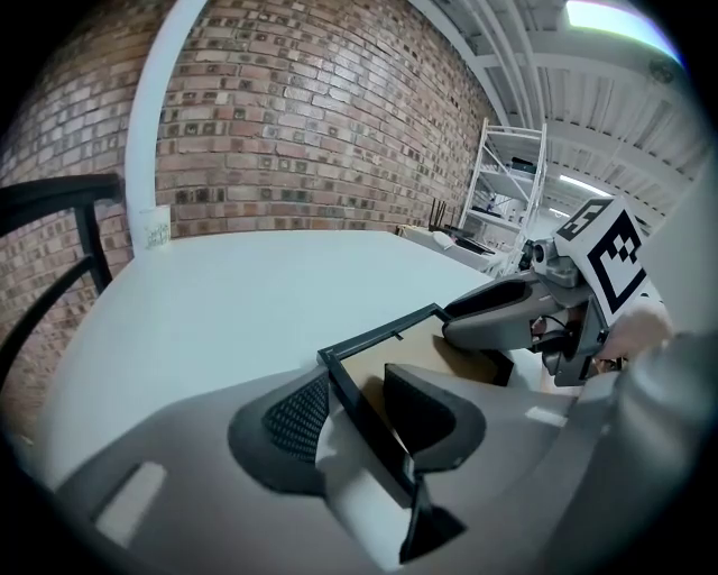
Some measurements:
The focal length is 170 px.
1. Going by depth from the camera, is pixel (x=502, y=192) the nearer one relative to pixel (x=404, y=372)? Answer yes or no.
No
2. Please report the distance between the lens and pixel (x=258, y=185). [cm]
Approximately 53.6cm
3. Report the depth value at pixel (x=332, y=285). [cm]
Approximately 23.4cm
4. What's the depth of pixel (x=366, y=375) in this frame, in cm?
Approximately 12.1cm
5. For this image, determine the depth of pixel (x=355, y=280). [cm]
Approximately 26.2cm
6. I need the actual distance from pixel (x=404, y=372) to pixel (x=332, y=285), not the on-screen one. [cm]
Approximately 16.2cm
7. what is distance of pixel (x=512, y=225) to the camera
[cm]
Approximately 125.4cm
